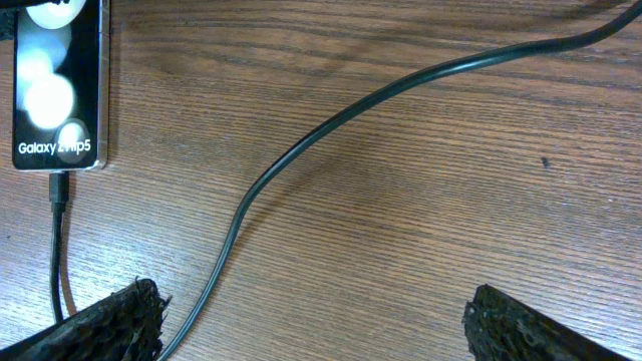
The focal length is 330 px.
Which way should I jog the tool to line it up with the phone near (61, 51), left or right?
left
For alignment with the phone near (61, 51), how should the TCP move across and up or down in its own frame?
left: 16.0 cm, up: 6.0 cm
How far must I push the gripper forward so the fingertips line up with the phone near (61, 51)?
14.2 cm
